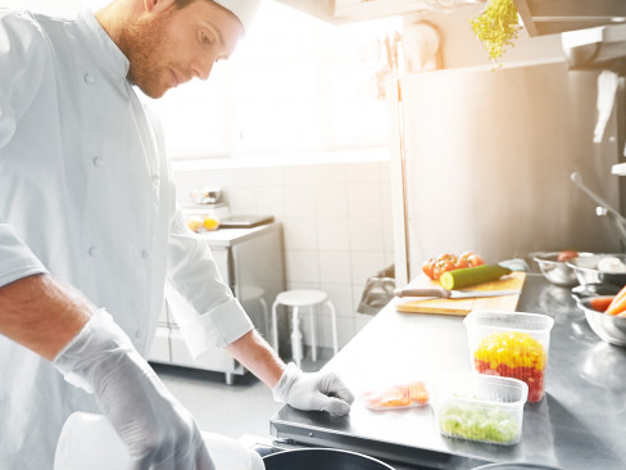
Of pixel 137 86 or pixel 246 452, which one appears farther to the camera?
pixel 137 86

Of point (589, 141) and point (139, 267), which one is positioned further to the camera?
point (589, 141)

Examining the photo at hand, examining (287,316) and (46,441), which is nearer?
(46,441)

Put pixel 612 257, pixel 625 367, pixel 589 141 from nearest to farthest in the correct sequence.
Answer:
pixel 625 367, pixel 612 257, pixel 589 141

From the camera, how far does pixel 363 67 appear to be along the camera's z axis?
13.6 feet

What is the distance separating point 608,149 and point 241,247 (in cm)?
186

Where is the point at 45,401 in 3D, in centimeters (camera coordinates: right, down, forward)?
(-44, 27, 99)

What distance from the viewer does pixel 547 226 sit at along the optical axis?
9.77 feet

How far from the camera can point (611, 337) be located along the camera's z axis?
1.60 metres

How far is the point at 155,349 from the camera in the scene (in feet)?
12.5

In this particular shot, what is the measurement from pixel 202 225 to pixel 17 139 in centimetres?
290

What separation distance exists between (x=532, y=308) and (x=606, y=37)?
0.96 m

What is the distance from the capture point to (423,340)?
1.70 meters

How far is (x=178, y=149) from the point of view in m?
4.66

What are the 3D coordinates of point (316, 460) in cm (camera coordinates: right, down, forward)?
(0, 32, 93)

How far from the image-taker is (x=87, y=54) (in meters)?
1.06

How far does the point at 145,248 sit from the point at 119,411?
444 millimetres

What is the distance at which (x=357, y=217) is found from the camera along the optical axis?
3.95m

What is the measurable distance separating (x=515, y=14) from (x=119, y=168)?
1.64 meters

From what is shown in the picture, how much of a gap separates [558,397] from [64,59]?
1.13m

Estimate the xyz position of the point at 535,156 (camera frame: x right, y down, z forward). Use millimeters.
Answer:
(965, -363, 2940)

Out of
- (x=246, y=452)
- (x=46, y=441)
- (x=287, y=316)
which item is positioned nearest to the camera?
(x=246, y=452)

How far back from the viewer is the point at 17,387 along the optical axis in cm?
97
